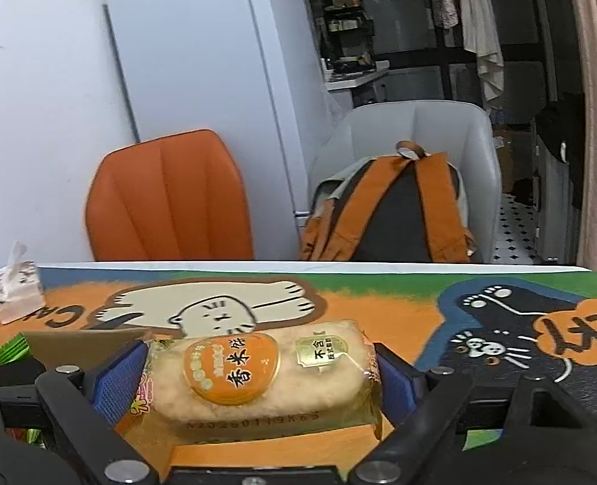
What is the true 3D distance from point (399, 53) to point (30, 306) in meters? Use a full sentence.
The distance of point (399, 53) from point (30, 306) is about 3.05 m.
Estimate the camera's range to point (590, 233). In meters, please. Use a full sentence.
Seen from the camera, point (590, 233) lies at a depth of 1.38 m.
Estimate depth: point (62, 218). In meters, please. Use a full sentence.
The range from the camera to point (62, 218) is 1.05 m.
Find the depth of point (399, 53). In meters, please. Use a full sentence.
The distance between the lens and point (399, 53) is 2.95 m.
